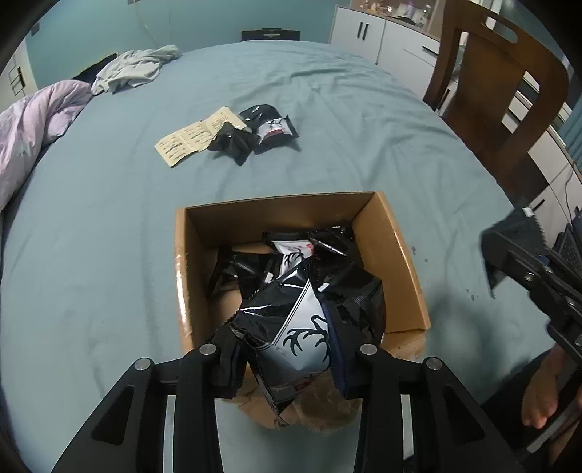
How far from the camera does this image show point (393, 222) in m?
0.180

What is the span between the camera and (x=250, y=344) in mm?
88

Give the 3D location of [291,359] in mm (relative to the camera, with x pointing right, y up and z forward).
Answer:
(1, -45, 84)

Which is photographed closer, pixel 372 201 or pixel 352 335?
pixel 352 335

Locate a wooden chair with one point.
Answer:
(502, 91)

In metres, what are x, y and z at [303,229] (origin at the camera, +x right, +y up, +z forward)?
(0.015, 0.018, 0.224)

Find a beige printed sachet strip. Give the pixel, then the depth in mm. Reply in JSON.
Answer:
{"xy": [193, 140], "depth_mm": 292}

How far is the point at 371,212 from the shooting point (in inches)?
7.93

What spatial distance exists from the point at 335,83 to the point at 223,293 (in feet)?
1.758

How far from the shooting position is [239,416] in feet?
0.523

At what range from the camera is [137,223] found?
22.8cm

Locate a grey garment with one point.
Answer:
(135, 67)

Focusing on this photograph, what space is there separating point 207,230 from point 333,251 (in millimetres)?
116

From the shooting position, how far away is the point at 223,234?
0.659ft

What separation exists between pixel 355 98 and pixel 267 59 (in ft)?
1.062

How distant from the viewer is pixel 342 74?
0.478 meters

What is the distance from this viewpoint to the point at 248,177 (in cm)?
27.3

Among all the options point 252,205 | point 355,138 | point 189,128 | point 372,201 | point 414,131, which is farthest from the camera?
point 414,131

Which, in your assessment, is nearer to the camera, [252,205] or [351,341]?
[351,341]

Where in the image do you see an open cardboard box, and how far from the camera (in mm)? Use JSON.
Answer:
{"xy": [386, 233], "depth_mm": 186}

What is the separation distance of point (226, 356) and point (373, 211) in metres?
0.177
